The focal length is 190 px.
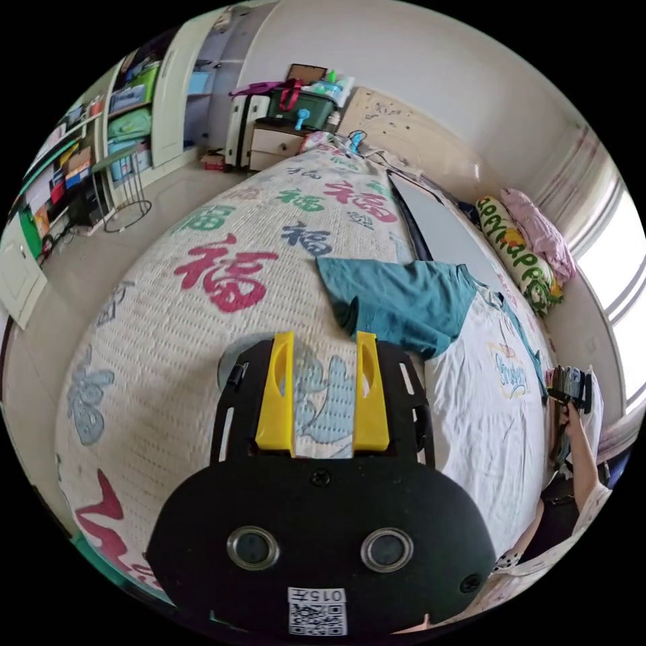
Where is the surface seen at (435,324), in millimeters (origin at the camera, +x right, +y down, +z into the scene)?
(416, -23, 639)

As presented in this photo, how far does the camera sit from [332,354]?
49.6 cm

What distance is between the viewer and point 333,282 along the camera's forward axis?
23.61 inches

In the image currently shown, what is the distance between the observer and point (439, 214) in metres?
1.627

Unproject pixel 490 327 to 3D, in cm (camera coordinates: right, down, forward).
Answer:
(89.3, -1.6, 78.6)

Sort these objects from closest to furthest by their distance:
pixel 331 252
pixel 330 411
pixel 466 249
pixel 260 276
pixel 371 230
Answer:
pixel 330 411 → pixel 260 276 → pixel 331 252 → pixel 371 230 → pixel 466 249

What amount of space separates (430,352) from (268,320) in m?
0.487

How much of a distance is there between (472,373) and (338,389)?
54.0cm

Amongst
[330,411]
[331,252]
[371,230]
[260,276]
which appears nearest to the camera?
[330,411]

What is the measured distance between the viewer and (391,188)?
161.1 centimetres

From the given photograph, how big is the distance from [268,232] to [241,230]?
103mm

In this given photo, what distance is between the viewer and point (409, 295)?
0.682 metres

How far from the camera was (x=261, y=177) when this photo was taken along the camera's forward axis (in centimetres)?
95.7

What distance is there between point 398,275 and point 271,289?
50.2 centimetres

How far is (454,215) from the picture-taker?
207.0 centimetres

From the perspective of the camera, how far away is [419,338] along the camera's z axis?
0.552 metres

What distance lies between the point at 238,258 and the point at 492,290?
5.285 ft

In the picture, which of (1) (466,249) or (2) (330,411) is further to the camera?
(1) (466,249)

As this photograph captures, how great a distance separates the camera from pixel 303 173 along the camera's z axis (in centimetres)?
112.3

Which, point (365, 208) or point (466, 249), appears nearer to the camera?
point (365, 208)

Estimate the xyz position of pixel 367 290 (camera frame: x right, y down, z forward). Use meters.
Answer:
(0.145, -0.135, 0.626)

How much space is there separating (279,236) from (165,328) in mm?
501

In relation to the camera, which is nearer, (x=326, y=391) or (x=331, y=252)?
(x=326, y=391)
